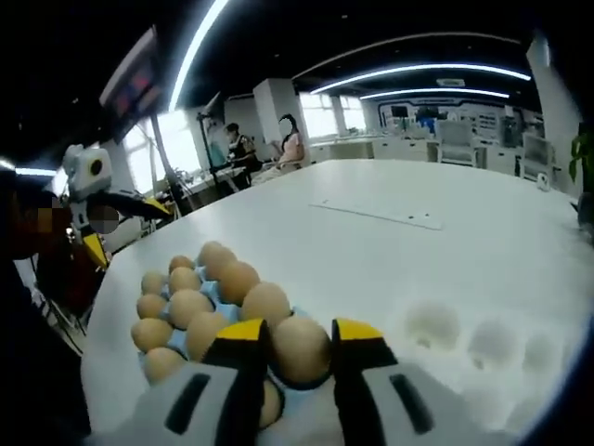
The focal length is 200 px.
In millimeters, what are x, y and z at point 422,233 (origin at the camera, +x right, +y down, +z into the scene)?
(179, 6, 244)

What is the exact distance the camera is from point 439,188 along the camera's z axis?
387mm

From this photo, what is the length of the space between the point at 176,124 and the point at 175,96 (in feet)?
3.00

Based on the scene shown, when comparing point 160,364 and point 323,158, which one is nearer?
point 160,364

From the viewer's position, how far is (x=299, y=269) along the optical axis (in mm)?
240

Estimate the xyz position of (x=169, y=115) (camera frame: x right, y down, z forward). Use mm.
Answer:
(-2931, -2572, 3100)

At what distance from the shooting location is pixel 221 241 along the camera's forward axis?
37.2 cm

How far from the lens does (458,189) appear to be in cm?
35.9

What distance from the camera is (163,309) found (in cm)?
15.1

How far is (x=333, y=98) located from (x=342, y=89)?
0.42m

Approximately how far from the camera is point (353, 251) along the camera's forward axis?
25.0 centimetres

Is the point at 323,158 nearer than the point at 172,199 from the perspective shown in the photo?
No

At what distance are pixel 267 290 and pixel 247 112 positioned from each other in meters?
5.24

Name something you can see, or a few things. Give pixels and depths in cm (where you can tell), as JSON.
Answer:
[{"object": "white tray", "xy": [483, 345]}, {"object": "blue egg tray", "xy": [217, 295], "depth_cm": 17.2}]

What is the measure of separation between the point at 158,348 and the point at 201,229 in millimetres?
408

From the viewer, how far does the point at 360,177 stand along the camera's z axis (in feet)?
1.95

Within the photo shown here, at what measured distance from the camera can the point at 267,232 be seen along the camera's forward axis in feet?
1.18

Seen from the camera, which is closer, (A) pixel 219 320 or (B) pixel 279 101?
(A) pixel 219 320
